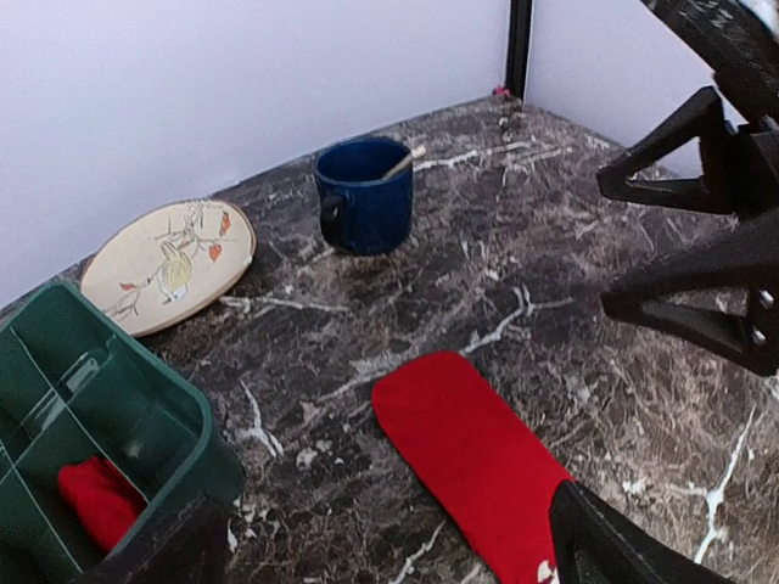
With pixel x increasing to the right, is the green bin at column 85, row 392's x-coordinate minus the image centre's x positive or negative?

Negative

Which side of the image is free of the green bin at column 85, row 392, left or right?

Right

